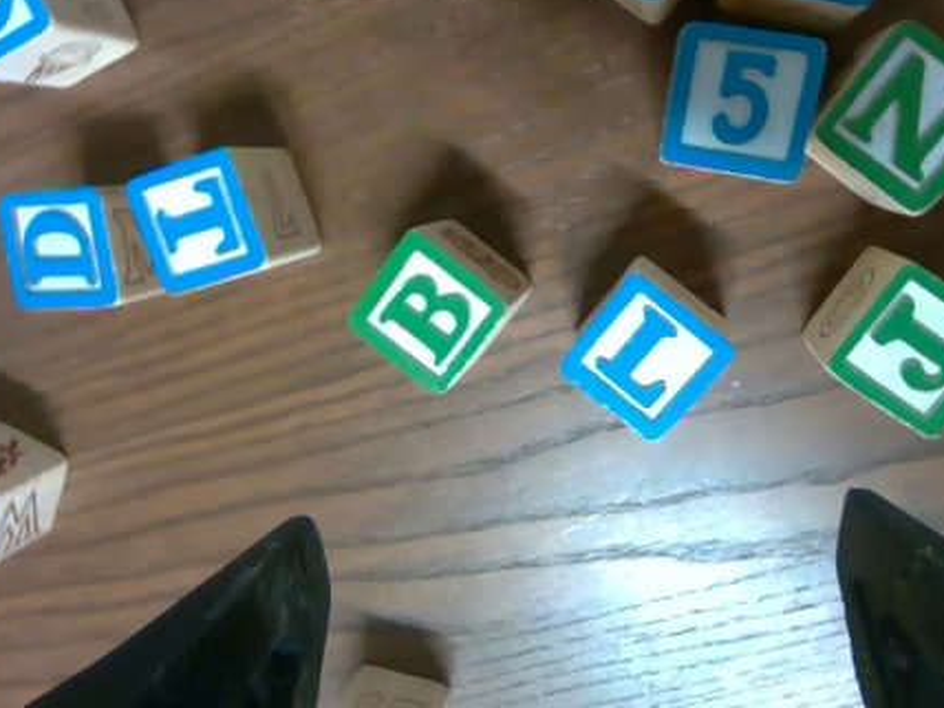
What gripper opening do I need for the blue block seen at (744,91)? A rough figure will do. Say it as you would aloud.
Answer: Three centimetres.
